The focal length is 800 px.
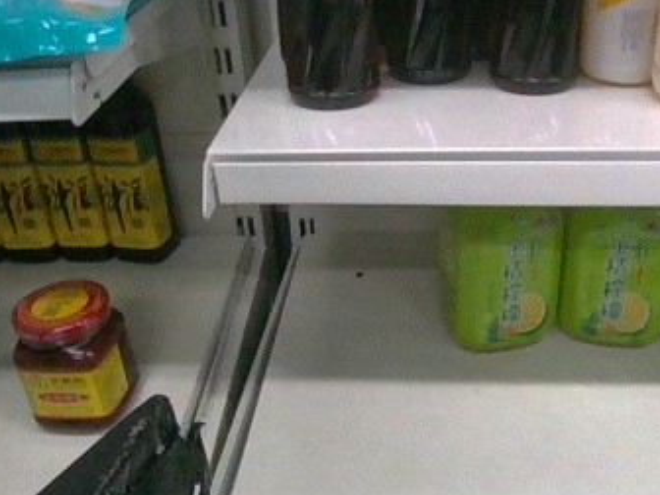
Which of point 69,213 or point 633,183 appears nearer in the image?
point 633,183

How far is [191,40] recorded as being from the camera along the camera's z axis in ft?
2.366

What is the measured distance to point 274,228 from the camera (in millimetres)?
944

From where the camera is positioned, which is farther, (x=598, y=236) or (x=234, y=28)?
(x=234, y=28)

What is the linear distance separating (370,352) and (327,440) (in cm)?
11.4

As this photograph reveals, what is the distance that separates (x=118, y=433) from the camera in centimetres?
8.9

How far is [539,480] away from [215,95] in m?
0.519

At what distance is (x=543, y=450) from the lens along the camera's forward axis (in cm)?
61.4

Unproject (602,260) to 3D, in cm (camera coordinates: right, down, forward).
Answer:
(23.5, 1.1, 66.3)

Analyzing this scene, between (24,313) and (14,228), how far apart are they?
0.285 metres

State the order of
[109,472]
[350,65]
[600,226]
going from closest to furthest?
[109,472]
[350,65]
[600,226]

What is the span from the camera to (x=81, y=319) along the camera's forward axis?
2.067 ft

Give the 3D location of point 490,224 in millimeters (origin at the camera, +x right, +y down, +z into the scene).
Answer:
(132, -19, 648)

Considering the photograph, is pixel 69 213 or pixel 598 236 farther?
pixel 69 213

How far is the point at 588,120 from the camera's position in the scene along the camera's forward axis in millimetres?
508

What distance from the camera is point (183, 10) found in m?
0.684

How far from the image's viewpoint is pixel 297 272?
0.864 meters

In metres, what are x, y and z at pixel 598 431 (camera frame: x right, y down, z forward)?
(0.217, 0.150, 0.624)

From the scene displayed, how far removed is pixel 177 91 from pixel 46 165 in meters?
0.153

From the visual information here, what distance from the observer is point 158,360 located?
2.465 ft

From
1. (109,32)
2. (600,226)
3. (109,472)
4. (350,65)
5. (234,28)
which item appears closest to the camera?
(109,472)

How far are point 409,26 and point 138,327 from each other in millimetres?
408

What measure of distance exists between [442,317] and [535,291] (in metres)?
0.113
